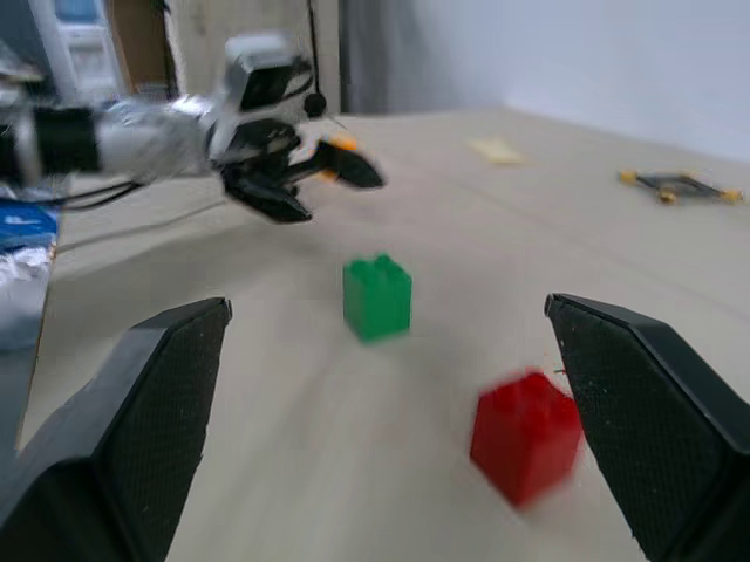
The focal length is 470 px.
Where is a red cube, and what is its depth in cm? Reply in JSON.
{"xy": [527, 424], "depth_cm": 17.2}
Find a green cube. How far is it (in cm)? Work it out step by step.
Position in the image: (376, 286)
Endpoints: (377, 256), (377, 340)
Size in pixels = 340 - 256 = 84 px
Real size ≈ 4.9 cm
Depth = focal length · real size / size in pixels = 470 · 4.9 / 84 = 27.4 cm
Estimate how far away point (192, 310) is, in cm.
8.6
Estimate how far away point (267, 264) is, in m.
0.351
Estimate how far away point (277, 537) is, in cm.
17.0
